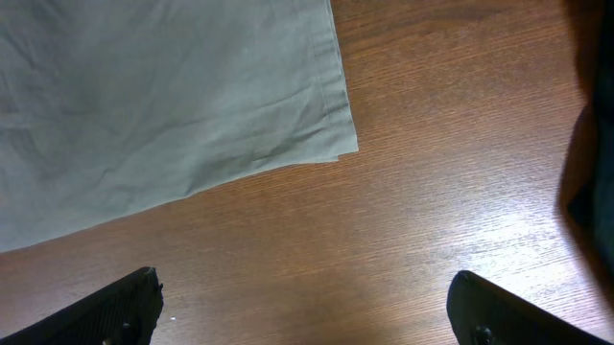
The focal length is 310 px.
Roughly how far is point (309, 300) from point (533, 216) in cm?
21.4

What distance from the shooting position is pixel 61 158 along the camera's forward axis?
11.46 inches

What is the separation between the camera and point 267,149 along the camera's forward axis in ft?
0.912

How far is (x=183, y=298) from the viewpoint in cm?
30.0

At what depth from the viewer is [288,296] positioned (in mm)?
293

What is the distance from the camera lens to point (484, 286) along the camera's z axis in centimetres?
8.0

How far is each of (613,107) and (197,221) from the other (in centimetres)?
36.1

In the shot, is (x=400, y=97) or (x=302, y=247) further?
(x=302, y=247)

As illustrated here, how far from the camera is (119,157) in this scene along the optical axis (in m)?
0.288

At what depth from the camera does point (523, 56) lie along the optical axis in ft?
0.839

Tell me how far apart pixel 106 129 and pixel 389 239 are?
0.278 m

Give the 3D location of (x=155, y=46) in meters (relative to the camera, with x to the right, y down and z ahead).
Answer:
(-0.131, -0.111, 0.274)

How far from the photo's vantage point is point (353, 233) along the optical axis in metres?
0.282

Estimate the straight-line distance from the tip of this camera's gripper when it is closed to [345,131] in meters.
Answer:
0.193

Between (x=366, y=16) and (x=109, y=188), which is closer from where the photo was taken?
(x=366, y=16)

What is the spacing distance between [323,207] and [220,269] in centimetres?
11.5

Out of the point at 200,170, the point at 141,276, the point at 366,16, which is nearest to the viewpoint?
the point at 141,276

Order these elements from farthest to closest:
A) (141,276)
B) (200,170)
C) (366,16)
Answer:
(200,170), (366,16), (141,276)

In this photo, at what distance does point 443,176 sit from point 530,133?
0.262 ft

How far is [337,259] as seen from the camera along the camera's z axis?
28.6 centimetres

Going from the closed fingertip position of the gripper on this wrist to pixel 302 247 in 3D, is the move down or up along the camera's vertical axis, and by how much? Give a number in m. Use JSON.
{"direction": "down", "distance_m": 0.036}

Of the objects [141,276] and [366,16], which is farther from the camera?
[366,16]

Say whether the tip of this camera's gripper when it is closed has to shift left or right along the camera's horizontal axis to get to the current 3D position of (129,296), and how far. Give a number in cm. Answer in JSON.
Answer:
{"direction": "left", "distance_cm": 4.4}

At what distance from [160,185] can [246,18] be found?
168 mm

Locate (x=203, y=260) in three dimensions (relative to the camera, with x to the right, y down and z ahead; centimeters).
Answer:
(-9.5, 8.4, 29.4)

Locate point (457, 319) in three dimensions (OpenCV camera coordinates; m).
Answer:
(0.045, 0.044, 0.091)

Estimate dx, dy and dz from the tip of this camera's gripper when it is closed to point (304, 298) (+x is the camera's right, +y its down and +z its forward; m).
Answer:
(0.001, 0.085, 0.198)
